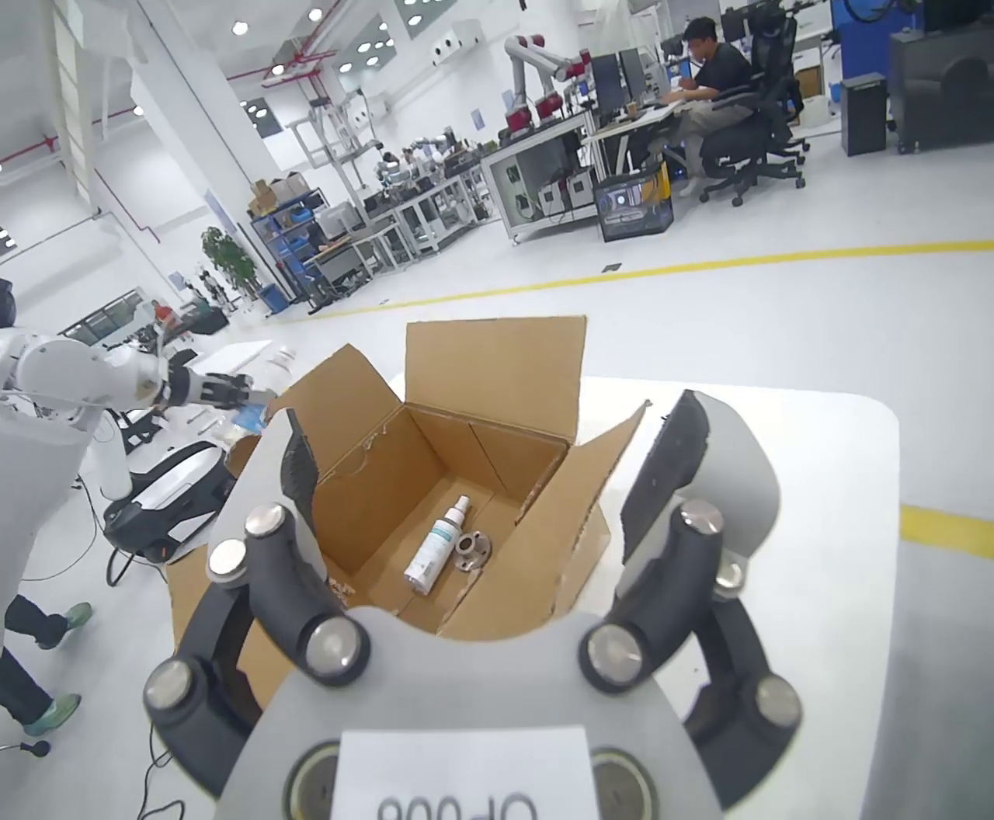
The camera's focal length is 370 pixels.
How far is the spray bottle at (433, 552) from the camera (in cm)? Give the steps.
Real size ≈ 13.7 cm
Edges: (413, 587), (467, 497)
Size in pixels = √((467 - 413)² + (587 - 497)²) = 105 px
Depth = focal length × real size / size in pixels = 370 × 13.7 / 105 = 48.3 cm
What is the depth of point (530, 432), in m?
0.394
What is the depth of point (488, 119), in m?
5.568
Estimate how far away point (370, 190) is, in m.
5.867
